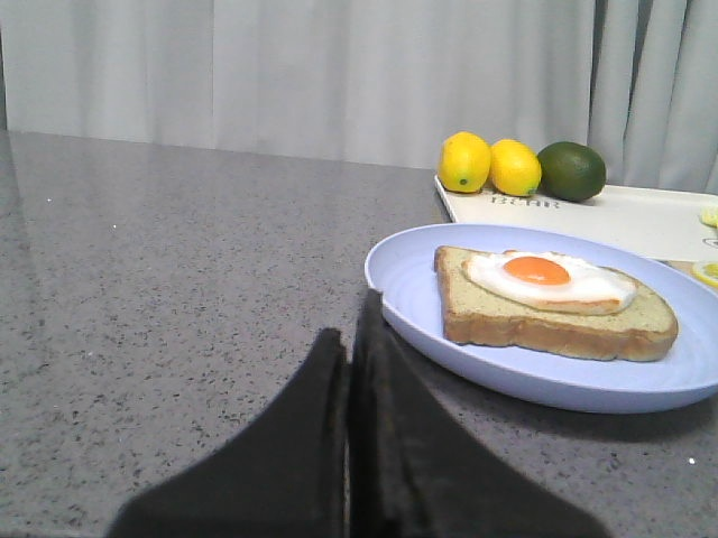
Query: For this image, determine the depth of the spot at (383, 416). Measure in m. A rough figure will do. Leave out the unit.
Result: 0.08
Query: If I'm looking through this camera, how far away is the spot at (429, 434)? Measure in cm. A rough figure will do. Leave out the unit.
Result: 8
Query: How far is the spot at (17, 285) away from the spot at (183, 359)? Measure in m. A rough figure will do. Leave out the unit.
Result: 0.14
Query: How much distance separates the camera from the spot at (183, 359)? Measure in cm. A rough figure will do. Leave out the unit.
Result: 29
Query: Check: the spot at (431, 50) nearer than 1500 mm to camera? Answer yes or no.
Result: yes
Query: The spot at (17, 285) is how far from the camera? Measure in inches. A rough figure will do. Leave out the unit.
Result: 14
